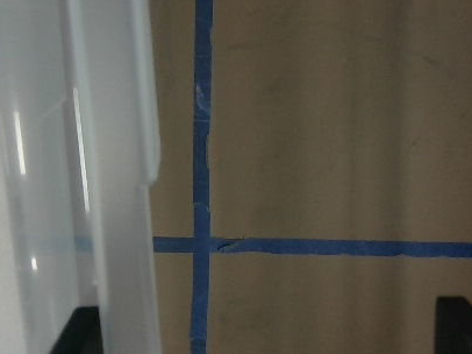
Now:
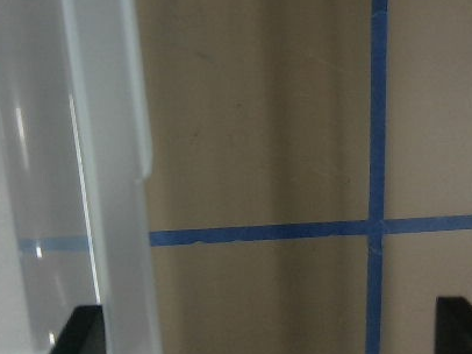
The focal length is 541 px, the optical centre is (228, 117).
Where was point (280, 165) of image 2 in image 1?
out of view
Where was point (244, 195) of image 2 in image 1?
[456, 209]
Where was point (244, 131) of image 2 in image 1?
[465, 142]
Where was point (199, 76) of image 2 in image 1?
[425, 82]
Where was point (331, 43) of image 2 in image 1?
out of view
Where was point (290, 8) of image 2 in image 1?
out of view
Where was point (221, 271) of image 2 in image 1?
[422, 287]
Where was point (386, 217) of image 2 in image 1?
out of view
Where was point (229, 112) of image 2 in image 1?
[452, 122]
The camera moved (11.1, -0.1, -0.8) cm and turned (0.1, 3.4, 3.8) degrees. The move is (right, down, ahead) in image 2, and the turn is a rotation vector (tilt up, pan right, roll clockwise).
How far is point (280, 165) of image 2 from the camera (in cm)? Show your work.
In image 1: out of view, so can't triangulate
Depth by eye ≈ 33.9 cm
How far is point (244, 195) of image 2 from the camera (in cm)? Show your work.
In image 1: (456, 209)
Lens distortion: small
With the camera's turn undone = (456, 209) rotated by (-0.1, -3.4, -3.8) degrees = (425, 194)
Shift in x = 425 - 244 = 181 px
Pixels from centre = 425 - 228 = 197 px
Depth = (focal length * move right - pixels from centre * move ahead) / shift = (541 * 11.1 - 197 * (-0.8)) / 181 = (6005.1 - (-157.6)) / 181 = 6162.7 / 181 = 34.0 cm
